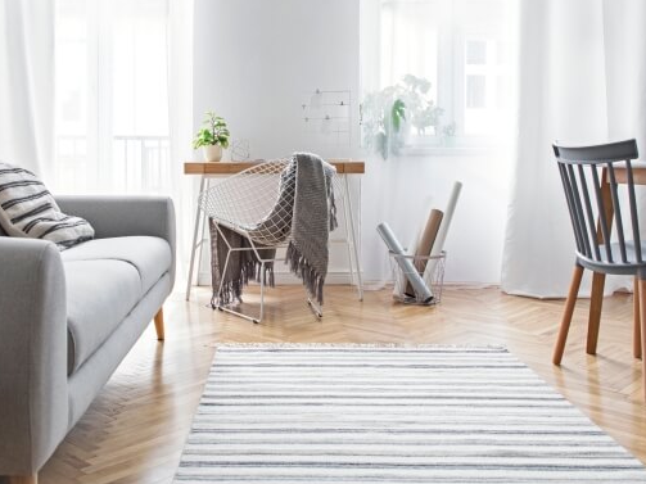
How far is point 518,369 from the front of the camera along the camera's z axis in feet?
7.97

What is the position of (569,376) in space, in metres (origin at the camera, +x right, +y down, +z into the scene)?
(0.87, 0.47, 2.38)

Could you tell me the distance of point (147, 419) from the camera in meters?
1.90

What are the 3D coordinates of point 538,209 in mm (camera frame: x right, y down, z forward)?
(1277, -199, 3905)

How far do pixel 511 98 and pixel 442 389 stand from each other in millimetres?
2448

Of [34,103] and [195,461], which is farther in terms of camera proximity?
[34,103]

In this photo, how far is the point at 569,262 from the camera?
12.9 ft

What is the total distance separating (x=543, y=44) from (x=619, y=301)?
1562 mm

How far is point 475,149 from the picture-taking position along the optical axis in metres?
4.05

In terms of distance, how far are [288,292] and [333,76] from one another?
1.36m

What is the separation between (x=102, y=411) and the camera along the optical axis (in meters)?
1.95

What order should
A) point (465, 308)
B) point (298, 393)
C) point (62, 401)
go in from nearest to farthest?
point (62, 401)
point (298, 393)
point (465, 308)

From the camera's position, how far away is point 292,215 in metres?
2.98

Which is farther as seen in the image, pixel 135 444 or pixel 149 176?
pixel 149 176

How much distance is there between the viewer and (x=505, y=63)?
13.2 ft

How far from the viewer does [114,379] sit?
2.25 m

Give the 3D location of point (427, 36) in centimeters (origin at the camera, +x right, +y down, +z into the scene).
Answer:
(64, -128, 392)

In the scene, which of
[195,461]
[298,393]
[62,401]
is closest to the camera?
[62,401]

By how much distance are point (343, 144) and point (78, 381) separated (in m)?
2.81

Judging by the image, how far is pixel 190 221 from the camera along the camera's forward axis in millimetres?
3837

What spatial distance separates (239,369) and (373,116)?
2118 mm

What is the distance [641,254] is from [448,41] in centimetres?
217
